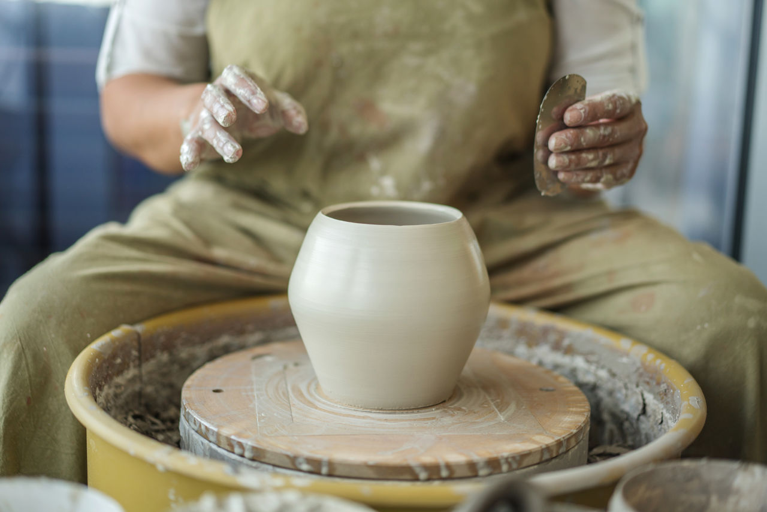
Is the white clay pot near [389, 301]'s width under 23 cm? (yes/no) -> Yes
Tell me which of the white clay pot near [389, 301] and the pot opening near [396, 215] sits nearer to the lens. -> white clay pot
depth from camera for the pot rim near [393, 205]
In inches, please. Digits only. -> 33.1
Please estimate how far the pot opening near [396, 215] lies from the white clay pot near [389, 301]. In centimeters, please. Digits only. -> 12.8
